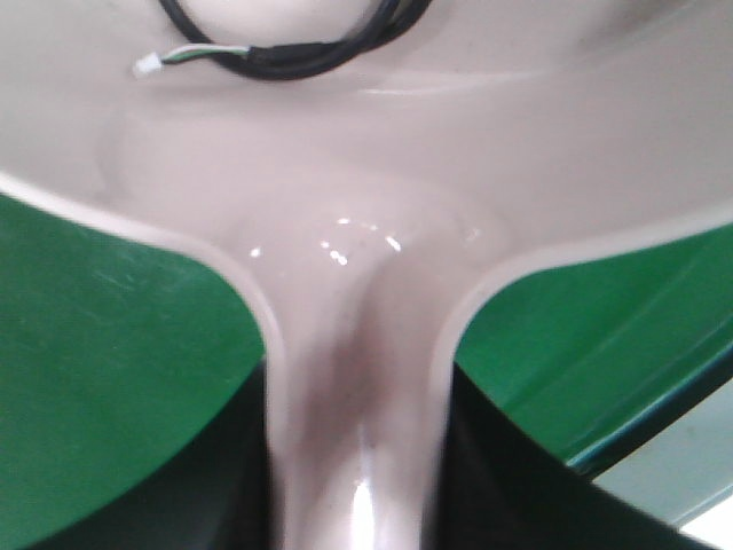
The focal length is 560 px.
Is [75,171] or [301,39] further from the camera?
[301,39]

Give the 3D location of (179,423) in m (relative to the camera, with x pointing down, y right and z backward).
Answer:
(0.071, -0.072, -0.235)

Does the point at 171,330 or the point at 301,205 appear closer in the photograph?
the point at 301,205

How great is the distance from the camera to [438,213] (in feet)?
0.42

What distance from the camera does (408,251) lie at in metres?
0.12

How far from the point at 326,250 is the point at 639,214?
0.08 meters

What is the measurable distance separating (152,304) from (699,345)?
19.1 cm

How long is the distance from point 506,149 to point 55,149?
0.10 meters

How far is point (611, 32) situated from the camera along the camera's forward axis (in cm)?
13.6

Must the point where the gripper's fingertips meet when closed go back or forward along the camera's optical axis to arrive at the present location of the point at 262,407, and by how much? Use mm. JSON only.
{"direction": "back", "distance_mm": 29}

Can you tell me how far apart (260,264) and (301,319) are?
0.057ft

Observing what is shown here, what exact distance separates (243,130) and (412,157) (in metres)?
0.04

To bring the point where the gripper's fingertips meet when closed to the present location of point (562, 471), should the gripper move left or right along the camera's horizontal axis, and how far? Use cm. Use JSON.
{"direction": "right", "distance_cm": 2.7}

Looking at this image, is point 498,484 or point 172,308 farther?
point 172,308

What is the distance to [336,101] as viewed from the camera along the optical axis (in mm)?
143

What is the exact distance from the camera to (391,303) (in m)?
0.12

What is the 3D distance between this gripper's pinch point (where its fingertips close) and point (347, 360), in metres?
0.02

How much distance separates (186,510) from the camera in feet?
0.21

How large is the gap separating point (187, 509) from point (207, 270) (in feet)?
0.44

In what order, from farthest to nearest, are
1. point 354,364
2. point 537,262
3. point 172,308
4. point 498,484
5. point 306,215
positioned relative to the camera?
point 172,308 → point 537,262 → point 306,215 → point 354,364 → point 498,484

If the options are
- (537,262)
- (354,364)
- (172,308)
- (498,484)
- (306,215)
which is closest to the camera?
(498,484)

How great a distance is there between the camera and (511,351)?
204 millimetres

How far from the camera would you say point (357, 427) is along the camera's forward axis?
0.327 ft

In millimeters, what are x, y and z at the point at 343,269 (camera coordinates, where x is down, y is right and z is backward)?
(4, -2, -119)

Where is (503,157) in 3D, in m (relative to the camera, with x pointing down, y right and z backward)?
(-0.022, 0.035, -0.134)

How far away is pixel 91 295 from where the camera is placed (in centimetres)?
20.2

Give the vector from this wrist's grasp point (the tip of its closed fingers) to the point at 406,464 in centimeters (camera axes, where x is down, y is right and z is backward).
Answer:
(0.7, 0.9, 2.2)
